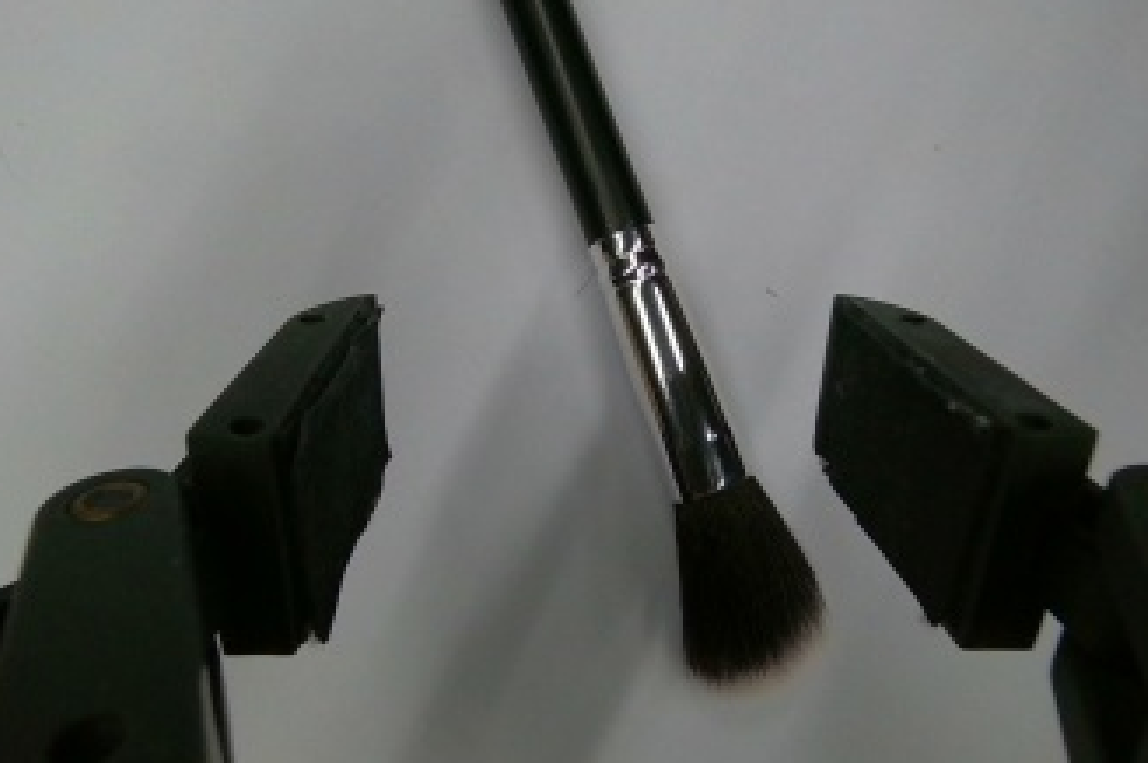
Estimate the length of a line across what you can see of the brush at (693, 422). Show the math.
Physical size ≈ 11.4 cm
Edge pixels: (576, 16), (763, 665)
Apparent size = √((763 − 576)² + (665 − 16)²) = 675 px
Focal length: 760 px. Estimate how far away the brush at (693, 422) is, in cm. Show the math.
Depth = focal length × physical size / apparent size = 760 × 11.4 / 675 = 12.8 cm
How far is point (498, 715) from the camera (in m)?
0.13
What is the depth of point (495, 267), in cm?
13.6
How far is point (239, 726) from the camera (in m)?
0.13
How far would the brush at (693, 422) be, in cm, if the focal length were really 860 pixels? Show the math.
Depth = focal length × physical size / apparent size = 860 × 11.4 / 675 = 14.5 cm
